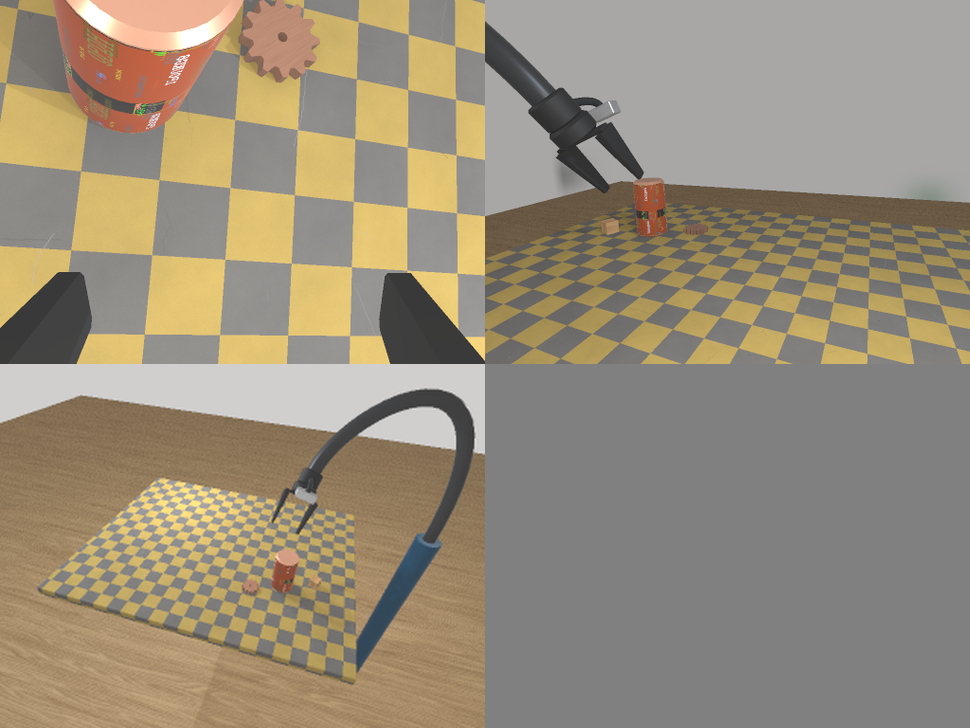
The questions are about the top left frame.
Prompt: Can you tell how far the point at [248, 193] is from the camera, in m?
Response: Close to 0.27 m.

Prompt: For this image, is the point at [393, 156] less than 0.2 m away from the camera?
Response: no

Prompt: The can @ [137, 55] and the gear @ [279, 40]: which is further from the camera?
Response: The gear is the more distant one.

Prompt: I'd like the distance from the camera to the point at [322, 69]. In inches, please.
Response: It's about 12 in away.

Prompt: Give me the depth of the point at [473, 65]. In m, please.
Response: I'd estimate 0.34 m.

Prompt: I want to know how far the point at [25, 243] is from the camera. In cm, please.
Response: 23 cm.

